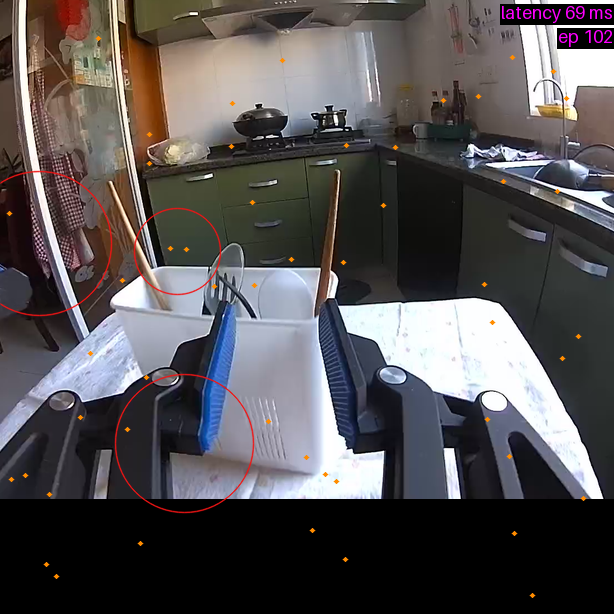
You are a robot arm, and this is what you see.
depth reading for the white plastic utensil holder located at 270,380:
0.19 metres
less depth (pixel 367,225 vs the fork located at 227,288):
The fork located at 227,288
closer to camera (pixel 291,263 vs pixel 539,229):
Pixel 539,229
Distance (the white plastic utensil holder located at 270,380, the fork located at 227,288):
0.07 metres
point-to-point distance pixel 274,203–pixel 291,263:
0.36 metres
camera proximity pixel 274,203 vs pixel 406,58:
Pixel 274,203
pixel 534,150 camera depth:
1.11 metres
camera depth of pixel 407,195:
1.42 metres
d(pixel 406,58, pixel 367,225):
1.26 metres
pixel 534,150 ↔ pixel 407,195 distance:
0.60 metres
